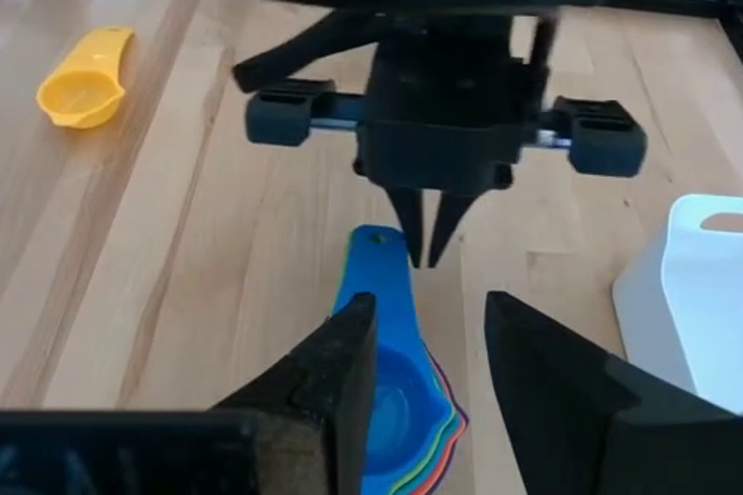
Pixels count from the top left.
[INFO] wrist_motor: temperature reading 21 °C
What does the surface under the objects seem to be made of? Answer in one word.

Wood

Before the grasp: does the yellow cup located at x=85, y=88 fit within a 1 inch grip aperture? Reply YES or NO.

NO

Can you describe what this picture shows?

Black robot grippers are over a wooden surface with a stack of colorful measuring cups, a separate yellow measuring cup and a white container with a handle hole.

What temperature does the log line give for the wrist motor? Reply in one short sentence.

The wrist motor temperature is 21 °C.

